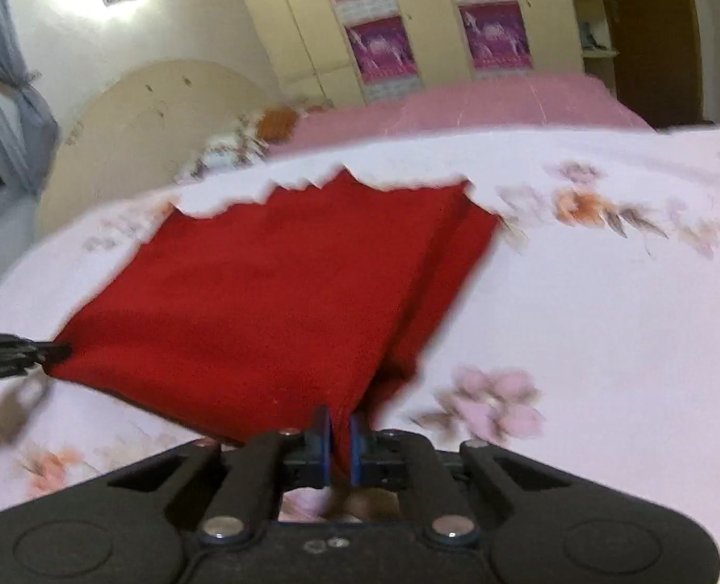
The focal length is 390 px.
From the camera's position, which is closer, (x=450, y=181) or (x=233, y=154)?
(x=450, y=181)

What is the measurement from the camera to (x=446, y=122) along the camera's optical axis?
4.026 ft

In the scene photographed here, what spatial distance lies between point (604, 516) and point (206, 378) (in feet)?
0.662

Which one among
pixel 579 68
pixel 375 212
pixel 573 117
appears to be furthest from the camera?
pixel 579 68

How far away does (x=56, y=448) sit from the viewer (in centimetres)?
22.4

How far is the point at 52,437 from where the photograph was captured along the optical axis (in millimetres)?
234

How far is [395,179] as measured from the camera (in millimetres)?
394

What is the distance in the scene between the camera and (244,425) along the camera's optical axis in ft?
0.562

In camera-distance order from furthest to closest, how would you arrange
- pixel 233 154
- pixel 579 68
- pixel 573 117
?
pixel 579 68
pixel 233 154
pixel 573 117

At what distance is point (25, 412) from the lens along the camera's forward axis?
26.9 cm

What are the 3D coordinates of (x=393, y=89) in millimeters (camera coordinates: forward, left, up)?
(2369, -234, 1368)

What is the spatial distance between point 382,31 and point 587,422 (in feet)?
8.621

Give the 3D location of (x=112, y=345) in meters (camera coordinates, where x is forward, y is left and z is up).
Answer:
(0.288, 0.215, -0.042)

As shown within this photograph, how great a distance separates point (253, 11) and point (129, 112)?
1.432 metres

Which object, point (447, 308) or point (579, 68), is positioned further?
point (579, 68)

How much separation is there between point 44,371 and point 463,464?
41.7 centimetres

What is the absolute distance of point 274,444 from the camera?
8.9cm

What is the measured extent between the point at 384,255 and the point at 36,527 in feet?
0.794

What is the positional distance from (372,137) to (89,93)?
1251mm

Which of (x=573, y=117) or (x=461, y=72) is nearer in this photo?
(x=573, y=117)

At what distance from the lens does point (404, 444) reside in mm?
95

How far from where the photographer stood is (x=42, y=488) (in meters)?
0.193

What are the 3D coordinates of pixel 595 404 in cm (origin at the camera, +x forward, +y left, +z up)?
(15.6, -11.3, -5.1)
